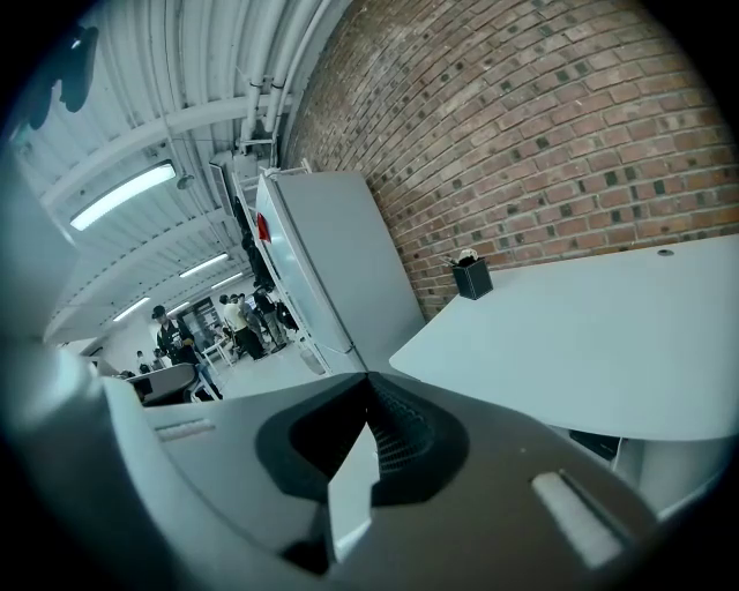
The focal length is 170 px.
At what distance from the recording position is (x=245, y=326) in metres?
3.656

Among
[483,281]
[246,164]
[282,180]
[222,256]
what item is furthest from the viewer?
[222,256]

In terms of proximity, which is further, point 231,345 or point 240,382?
point 231,345

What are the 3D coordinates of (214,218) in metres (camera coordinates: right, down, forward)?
(-2.783, -1.257, 2.423)

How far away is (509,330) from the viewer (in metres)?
0.340

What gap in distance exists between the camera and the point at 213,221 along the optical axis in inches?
95.77

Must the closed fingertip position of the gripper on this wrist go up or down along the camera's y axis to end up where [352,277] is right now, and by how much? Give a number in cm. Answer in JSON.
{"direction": "up", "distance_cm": 10.4}

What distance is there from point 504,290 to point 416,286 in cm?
61.6

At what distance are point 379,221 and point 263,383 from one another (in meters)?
2.855

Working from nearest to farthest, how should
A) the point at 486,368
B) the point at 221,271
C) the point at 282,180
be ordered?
the point at 486,368
the point at 282,180
the point at 221,271

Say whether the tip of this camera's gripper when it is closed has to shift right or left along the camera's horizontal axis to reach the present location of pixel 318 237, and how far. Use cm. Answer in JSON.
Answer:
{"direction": "left", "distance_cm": 21.3}

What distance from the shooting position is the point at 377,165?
893 mm

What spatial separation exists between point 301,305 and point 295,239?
1.354 ft

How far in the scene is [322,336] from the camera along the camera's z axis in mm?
900

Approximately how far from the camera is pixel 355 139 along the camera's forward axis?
2.953 ft

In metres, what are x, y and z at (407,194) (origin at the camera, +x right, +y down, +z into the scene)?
(0.202, -0.497, 0.850)

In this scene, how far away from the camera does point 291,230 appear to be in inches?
25.97

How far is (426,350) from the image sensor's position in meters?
0.427

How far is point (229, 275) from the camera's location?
4143 millimetres

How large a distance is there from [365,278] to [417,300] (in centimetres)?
47.6

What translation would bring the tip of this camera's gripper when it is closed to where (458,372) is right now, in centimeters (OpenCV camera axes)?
(19.1, 11.9, 20.9)

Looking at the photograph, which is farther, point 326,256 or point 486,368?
point 326,256

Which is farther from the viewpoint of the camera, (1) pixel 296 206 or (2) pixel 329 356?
(2) pixel 329 356

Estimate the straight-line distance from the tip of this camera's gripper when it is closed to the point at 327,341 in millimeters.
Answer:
819

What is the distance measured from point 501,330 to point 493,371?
0.128 meters

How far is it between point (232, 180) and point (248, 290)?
11.640 feet

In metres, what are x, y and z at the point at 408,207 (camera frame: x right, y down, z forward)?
(0.212, -0.438, 0.882)
